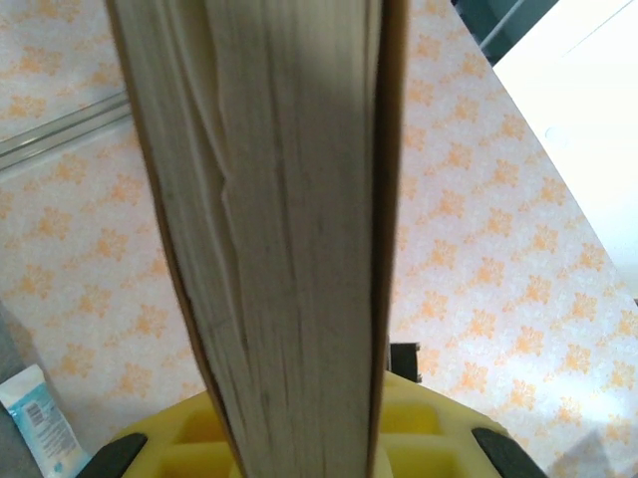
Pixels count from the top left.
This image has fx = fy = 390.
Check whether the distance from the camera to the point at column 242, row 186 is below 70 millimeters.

yes

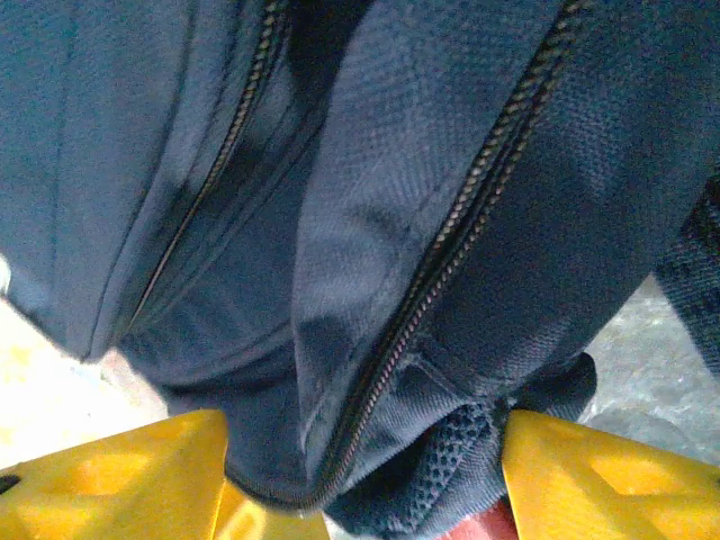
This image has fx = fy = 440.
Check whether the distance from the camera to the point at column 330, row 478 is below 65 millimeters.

no

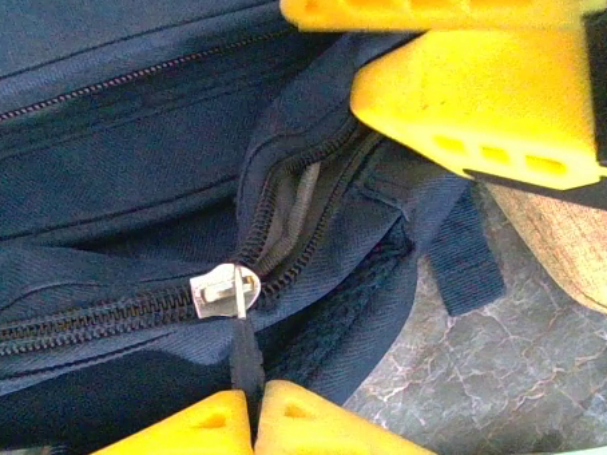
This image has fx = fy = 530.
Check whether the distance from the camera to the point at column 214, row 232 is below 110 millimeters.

no

